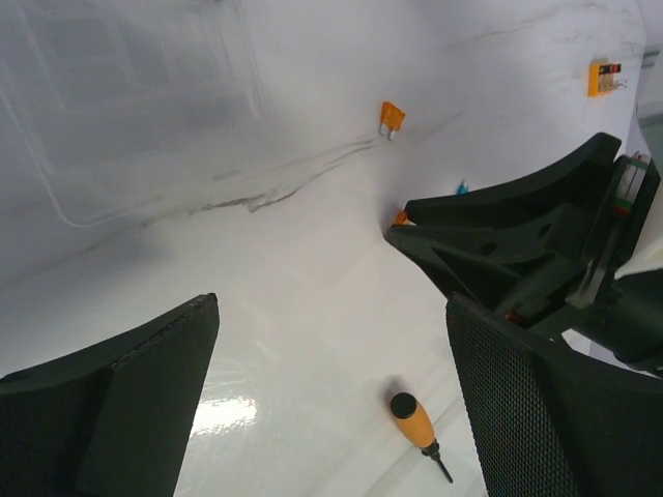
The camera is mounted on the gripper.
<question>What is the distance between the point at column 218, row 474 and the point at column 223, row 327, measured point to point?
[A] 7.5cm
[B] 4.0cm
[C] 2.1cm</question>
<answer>A</answer>
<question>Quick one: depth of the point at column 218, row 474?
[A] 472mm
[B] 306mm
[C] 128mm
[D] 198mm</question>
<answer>D</answer>
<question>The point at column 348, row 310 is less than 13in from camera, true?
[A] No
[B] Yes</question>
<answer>B</answer>
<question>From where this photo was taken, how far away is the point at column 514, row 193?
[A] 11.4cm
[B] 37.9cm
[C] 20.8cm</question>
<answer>C</answer>
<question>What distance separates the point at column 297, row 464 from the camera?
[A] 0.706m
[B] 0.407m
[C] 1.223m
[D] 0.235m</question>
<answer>D</answer>
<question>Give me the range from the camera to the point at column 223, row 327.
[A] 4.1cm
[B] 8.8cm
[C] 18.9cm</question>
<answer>C</answer>
